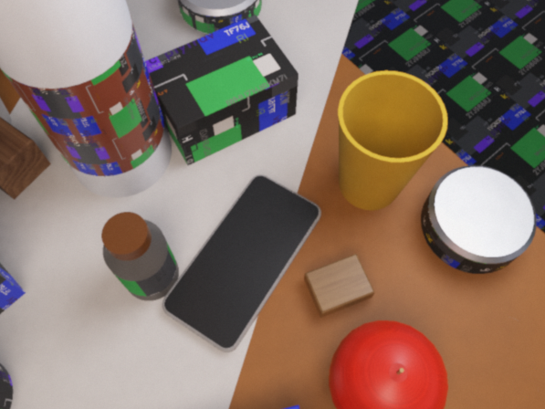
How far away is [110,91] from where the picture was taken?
0.35m

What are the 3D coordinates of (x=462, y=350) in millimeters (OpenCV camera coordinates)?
(145, 111, 419)

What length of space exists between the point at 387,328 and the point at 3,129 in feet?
1.12

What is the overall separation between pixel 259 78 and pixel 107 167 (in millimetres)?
141

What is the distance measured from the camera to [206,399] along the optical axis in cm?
40.5

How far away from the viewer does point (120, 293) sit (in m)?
0.44

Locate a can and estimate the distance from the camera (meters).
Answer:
(477,219), 0.426 meters

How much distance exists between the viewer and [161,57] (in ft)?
1.50

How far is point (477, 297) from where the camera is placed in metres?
0.44

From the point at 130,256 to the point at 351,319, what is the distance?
178mm

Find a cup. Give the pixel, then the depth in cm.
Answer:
[385,130], 45.1 cm

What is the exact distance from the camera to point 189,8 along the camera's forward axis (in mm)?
521

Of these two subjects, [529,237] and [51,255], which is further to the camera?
[51,255]

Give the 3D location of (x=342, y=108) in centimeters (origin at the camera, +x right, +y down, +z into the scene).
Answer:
(5.0, -6.8, 38.5)

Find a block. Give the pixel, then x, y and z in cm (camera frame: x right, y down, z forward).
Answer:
(339, 285), at (5.1, 6.2, 42.2)

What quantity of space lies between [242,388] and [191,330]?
0.06 metres

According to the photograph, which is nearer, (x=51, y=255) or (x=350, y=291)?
(x=350, y=291)

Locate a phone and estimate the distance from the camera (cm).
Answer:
(242, 263), 43.9 cm

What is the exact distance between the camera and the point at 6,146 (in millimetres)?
444

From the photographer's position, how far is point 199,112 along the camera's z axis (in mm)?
434
